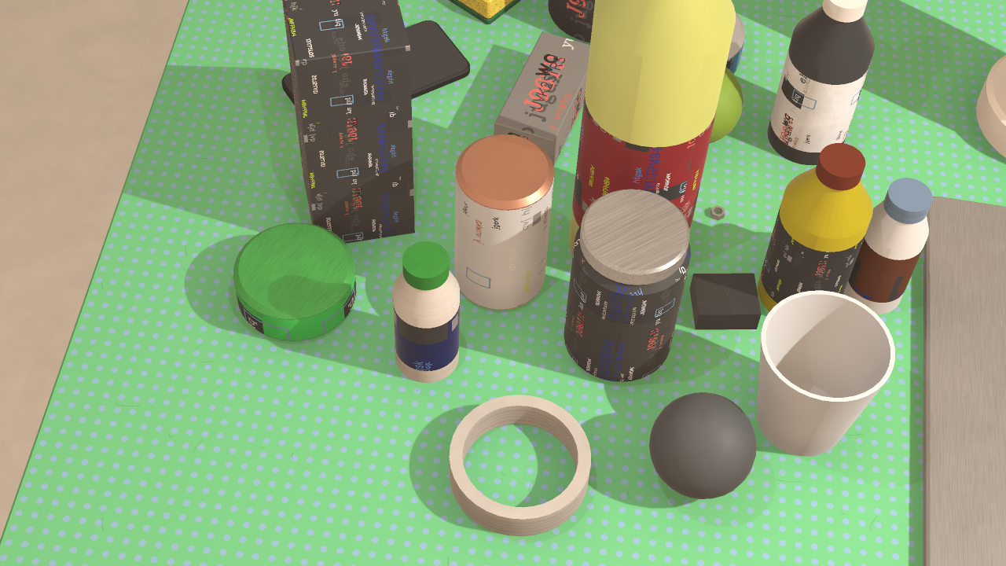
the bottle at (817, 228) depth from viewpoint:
976 millimetres
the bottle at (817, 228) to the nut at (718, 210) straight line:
150 millimetres
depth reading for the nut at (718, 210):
1117 millimetres
